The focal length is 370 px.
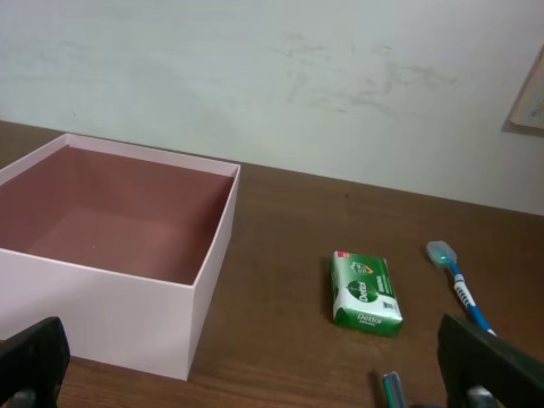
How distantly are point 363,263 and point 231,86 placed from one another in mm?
345

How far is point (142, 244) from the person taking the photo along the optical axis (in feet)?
1.26

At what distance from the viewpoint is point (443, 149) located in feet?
1.99

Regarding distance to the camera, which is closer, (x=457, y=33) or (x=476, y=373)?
(x=476, y=373)

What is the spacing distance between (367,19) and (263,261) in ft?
1.21

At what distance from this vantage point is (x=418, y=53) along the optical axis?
53.9cm

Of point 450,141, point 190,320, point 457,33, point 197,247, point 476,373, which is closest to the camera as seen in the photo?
point 476,373

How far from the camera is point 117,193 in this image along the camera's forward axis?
0.41 meters

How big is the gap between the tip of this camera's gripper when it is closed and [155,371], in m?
0.20

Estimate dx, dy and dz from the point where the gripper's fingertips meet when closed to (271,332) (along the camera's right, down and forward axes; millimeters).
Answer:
(6, 76, 222)

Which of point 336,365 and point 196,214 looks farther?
point 196,214

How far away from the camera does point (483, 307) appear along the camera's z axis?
403 millimetres

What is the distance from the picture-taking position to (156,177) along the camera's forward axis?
0.39 meters

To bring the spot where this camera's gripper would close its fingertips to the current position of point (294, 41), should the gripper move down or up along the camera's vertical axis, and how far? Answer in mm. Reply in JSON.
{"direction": "up", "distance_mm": 271}

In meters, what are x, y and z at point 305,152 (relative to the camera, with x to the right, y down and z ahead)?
(0.054, -0.086, 0.617)

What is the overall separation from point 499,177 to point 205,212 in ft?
1.63

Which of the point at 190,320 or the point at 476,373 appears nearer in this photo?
the point at 476,373

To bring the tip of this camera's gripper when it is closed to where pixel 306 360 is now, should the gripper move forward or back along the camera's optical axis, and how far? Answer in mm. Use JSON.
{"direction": "forward", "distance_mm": 203}

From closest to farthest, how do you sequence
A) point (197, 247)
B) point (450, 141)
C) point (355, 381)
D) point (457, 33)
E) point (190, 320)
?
point (190, 320)
point (355, 381)
point (197, 247)
point (457, 33)
point (450, 141)

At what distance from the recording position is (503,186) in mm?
633

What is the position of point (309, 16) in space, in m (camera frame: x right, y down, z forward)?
(0.052, -0.264, 0.521)

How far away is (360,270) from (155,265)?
0.20 metres

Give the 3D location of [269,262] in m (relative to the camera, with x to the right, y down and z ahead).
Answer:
(-0.004, 0.063, 0.400)

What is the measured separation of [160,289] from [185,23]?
1.478 ft

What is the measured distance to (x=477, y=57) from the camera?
21.24 inches

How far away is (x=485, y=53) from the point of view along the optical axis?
1.761ft

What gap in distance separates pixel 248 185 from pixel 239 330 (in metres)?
0.28
